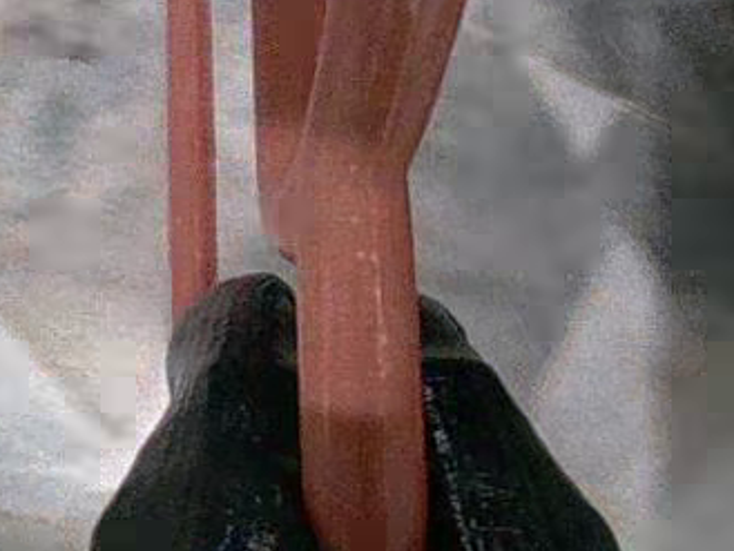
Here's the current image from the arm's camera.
<question>Say how much deeper the point at (x=697, y=213) sits than the point at (x=532, y=527).</question>
<answer>The point at (x=697, y=213) is farther by 988 millimeters.</answer>
<question>Say how much deeper the point at (x=460, y=215) sits than the point at (x=449, y=400).</question>
<answer>The point at (x=460, y=215) is farther by 855 millimeters.</answer>
<question>ok so the point at (x=380, y=433) and the point at (x=572, y=168), which one is further away from the camera in this shot</question>
<answer>I'd go with the point at (x=572, y=168).</answer>
<question>please estimate depth for the point at (x=554, y=101)</question>
<answer>The camera is 1021 millimeters from the point at (x=554, y=101).</answer>
<question>what is distance between the point at (x=572, y=168) and the point at (x=380, y=433)</question>
<answer>Around 970 millimeters.</answer>
